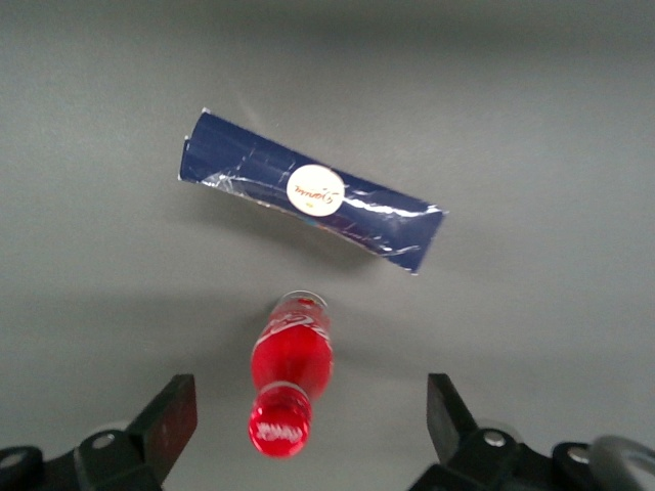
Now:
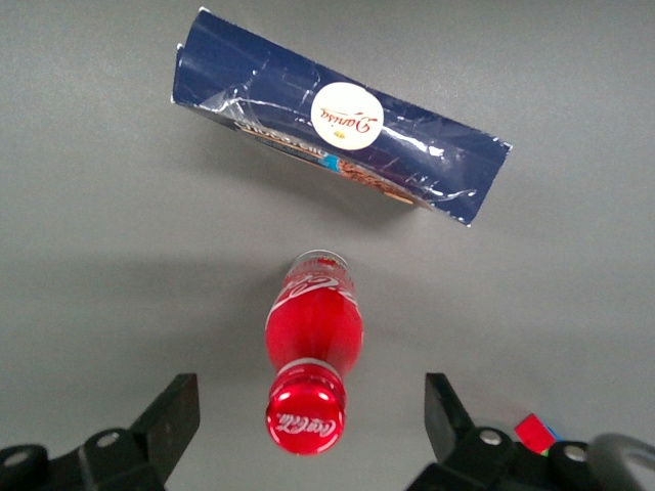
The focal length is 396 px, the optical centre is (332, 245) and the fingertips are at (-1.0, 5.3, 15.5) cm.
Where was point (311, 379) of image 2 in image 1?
[284, 398]
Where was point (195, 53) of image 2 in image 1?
[199, 144]
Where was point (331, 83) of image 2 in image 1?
[303, 165]
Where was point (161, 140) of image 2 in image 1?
[164, 197]
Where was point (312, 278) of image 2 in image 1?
[291, 317]
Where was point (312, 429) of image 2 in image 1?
[284, 437]
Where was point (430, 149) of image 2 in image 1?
[381, 216]
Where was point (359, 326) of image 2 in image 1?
[329, 357]
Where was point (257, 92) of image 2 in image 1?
[245, 173]
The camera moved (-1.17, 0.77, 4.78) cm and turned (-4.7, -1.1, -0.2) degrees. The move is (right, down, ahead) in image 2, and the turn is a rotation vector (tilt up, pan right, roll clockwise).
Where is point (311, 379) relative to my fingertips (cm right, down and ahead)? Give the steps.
Match in image 1: (284, 398)
Lens distortion: small
With the camera's turn undone = (284, 398) rotated by (4.7, 1.1, 0.2) degrees = (292, 361)
Disparity in x = 292 − 311 = -19 px
Pixels from centre = 292 − 332 = -40 px
Depth = (focal length × move right − pixels from centre × move ahead) / disparity = (396 × (-1.17) − (-40) × 4.78) / (-19) = (-463.32 − (-191.2)) / (-19) = -272.12 / (-19) = 14.3 cm
Right of the camera = (x − centre x) × depth / focal length = (311 − 332) × 14.3 / 396 = -0.8 cm
Down from the camera = (y − centre y) × depth / focal length = (379 − 245) × 14.3 / 396 = 4.8 cm
From the fingertips = (right, down, depth) − fingertips = (-0.8, 4.8, 14.3) − (-1.0, 5.3, 15.5) = (0.2, -0.5, -1.2) cm
Between the fingers? yes
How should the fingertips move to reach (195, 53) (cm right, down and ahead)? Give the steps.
Match in image 1: (199, 144)
Lens distortion: small
With the camera's turn undone = (199, 144) rotated by (4.7, 1.1, 0.2) degrees = (205, 109)
Disparity in y = 109 − 53 = 56 px
Pixels from centre = 109 − 245 = -136 px
Depth = (focal length × move down − pixels from centre × move ahead) / disparity = (396 × 0.77 − (-136) × 4.78) / 56 = (304.92 − (-650.08)) / 56 = 955 / 56 = 17.1 cm
Right of the camera = (x − centre x) × depth / focal length = (195 − 332) × 17.1 / 396 = -5.9 cm
Down from the camera = (y − centre y) × depth / focal length = (53 − 245) × 17.1 / 396 = -8.3 cm
From the fingertips = (right, down, depth) − fingertips = (-5.9, -8.3, 17.1) − (-1.0, 5.3, 15.5) = (-4.9, -13.6, 1.6) cm
Between the fingers? no
